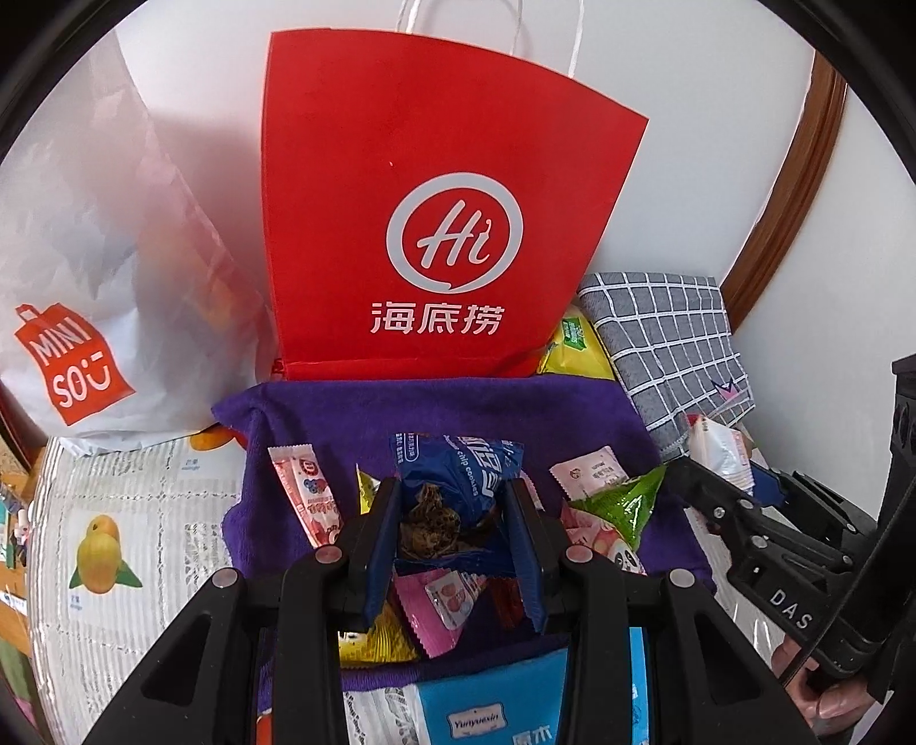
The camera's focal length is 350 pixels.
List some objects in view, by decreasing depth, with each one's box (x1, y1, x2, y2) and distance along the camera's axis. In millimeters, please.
1. gray checkered pouch: [578, 272, 754, 460], 375 mm
2. yellow snack packet: [538, 305, 615, 379], 332 mm
3. purple towel: [214, 375, 714, 689], 316 mm
4. green snack packet: [572, 465, 666, 550], 222 mm
5. pink snack packet: [560, 504, 646, 575], 204 mm
6. pink snack packet: [268, 444, 342, 548], 199 mm
7. red paper bag: [262, 29, 647, 379], 174 mm
8. pink snack packet: [393, 568, 485, 658], 153 mm
9. yellow snack packet: [338, 601, 418, 668], 144 mm

